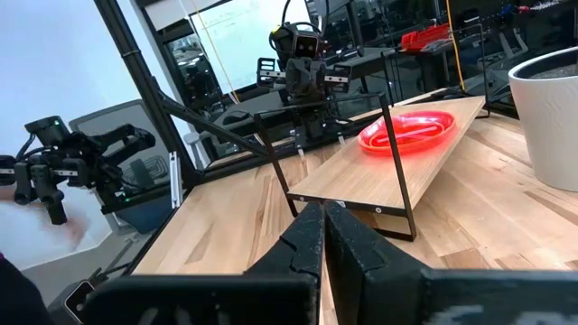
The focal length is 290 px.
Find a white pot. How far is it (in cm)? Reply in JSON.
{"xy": [545, 96], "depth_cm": 29.9}
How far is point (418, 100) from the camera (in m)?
0.788
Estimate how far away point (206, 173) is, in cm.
82.7
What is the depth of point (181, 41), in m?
3.360
